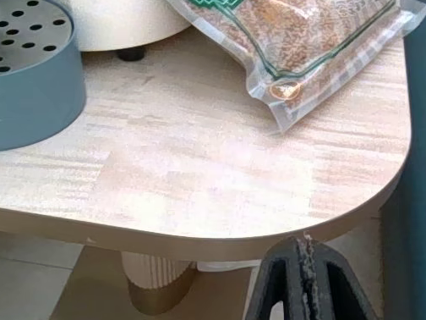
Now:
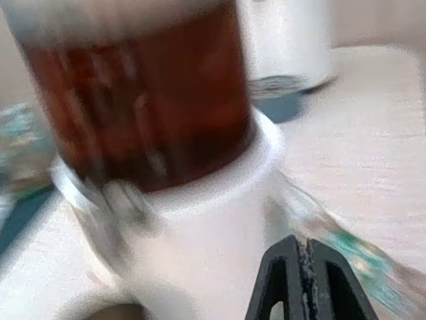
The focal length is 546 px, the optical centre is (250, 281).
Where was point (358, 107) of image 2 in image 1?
out of view
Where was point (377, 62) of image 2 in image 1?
out of view
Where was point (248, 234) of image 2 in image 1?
out of view
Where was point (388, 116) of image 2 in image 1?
out of view
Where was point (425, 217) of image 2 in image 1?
out of view
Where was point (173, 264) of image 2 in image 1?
out of view
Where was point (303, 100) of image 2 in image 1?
out of view
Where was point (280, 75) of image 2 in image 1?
out of view
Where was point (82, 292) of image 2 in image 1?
out of view
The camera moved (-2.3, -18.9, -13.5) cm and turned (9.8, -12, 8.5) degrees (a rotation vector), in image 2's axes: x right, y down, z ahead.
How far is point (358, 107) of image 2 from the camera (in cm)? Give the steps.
In image 1: out of view, so can't triangulate
Depth ≈ 103.6 cm
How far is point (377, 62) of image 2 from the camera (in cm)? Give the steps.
In image 1: out of view, so can't triangulate
Depth ≈ 119.0 cm
